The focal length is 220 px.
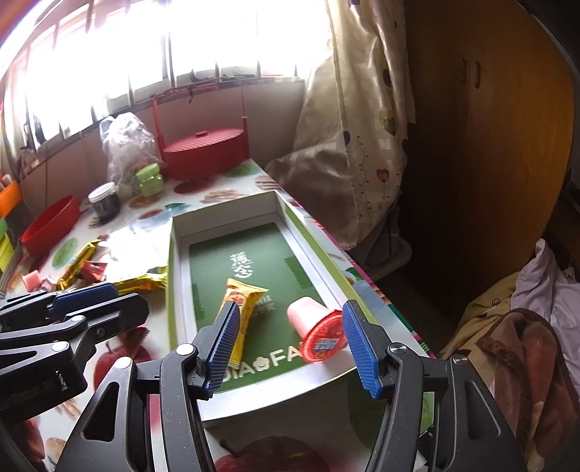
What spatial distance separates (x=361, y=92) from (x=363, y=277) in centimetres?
56.2

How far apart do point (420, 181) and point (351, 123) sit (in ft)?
1.295

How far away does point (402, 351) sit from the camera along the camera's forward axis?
72 millimetres

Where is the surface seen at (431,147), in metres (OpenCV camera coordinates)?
(0.509, -0.352, 0.619)

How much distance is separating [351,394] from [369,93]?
675 mm

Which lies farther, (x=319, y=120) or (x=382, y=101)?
(x=319, y=120)

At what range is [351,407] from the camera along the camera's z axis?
0.130 meters

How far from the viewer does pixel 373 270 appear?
690 mm

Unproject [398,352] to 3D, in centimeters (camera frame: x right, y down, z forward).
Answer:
(4.2, 4.0, 7.2)

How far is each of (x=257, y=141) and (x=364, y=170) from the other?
366 mm

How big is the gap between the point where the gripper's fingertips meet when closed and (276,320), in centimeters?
6.9

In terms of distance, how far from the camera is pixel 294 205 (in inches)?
13.79

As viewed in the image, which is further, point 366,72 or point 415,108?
point 415,108

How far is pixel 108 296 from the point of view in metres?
0.122

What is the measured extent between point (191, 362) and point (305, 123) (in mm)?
763

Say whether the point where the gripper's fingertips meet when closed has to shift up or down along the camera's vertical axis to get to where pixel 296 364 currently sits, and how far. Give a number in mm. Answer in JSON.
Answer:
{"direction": "down", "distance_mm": 56}

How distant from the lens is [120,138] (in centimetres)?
37.6

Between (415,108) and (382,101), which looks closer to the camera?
(382,101)

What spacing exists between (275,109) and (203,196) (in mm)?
476

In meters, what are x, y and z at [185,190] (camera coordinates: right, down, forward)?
(-0.217, -0.119, 0.420)

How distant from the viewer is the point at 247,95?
593 mm

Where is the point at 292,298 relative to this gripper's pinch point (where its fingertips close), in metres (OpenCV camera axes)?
(0.002, 0.012, 0.080)

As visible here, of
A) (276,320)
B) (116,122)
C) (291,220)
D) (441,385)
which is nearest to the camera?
(441,385)

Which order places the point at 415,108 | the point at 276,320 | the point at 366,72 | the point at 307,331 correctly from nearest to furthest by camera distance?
the point at 307,331 → the point at 276,320 → the point at 366,72 → the point at 415,108

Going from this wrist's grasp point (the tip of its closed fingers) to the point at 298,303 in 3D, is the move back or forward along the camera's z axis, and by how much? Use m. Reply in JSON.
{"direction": "forward", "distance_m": 0.046}

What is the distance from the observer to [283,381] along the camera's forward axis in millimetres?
148

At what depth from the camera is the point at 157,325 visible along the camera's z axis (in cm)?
18.7
